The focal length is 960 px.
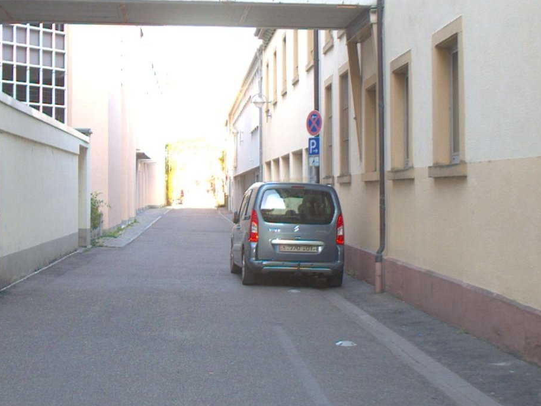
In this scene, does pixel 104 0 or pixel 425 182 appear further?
pixel 104 0

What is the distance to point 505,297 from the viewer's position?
9833 millimetres

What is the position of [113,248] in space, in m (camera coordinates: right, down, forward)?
(-4.58, 1.27, 27.68)

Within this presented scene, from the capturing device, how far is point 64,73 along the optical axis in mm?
32247

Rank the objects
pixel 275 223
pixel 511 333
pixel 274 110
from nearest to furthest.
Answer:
1. pixel 511 333
2. pixel 275 223
3. pixel 274 110

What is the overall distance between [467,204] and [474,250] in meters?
0.57

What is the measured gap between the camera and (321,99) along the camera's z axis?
23792 millimetres

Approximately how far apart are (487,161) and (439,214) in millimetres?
2191

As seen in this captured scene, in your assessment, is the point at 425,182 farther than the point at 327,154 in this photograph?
No

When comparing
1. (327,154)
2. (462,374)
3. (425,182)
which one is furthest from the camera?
(327,154)

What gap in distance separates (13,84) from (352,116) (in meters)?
15.0

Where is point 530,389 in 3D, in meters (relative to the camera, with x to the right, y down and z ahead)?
(2.11, 1.44, 8.02)

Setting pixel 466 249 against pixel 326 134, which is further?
pixel 326 134

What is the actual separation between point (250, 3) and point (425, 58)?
12.1 ft

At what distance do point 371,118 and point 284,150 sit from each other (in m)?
15.8

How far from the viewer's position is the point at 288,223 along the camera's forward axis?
54.5 feet

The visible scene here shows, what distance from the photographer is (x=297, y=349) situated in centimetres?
1012

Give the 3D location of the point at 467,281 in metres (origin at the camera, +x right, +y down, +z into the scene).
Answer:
(2.26, 0.86, 11.17)

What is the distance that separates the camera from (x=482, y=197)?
34.7ft

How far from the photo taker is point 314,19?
54.5ft

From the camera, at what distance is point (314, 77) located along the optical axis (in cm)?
2523

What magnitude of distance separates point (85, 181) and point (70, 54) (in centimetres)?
736

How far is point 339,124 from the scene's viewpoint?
2088cm
